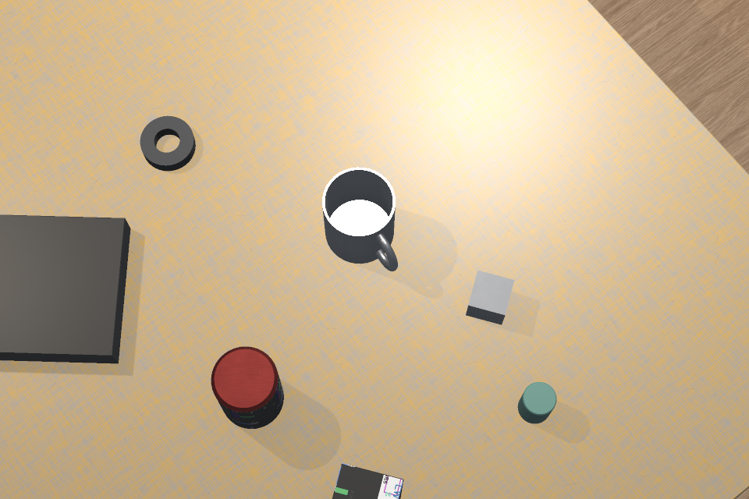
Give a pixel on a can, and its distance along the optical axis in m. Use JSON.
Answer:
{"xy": [247, 387], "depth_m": 1.445}

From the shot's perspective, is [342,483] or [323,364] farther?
[323,364]

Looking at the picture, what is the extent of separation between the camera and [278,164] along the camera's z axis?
164.5cm

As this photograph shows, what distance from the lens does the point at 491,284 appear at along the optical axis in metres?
1.550

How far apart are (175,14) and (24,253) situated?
37.6 cm

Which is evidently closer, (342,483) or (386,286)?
(342,483)

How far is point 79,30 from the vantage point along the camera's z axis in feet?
5.583

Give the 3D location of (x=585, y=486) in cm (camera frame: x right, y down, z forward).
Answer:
(24.4, 27.4, 152.2)

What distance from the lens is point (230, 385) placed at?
1446 millimetres

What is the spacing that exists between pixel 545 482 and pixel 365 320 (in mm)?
285

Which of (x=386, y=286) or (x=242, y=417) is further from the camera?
(x=386, y=286)

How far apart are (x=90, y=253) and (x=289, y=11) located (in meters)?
0.414

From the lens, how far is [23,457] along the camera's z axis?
1531 millimetres

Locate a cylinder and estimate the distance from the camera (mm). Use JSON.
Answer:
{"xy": [537, 402], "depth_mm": 1497}

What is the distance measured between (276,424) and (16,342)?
1.038 ft

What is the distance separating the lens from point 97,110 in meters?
1.667

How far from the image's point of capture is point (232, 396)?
144.2 cm

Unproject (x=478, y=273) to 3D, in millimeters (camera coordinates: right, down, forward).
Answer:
(123, 28, 1555)

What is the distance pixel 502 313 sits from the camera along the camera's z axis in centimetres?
154.0
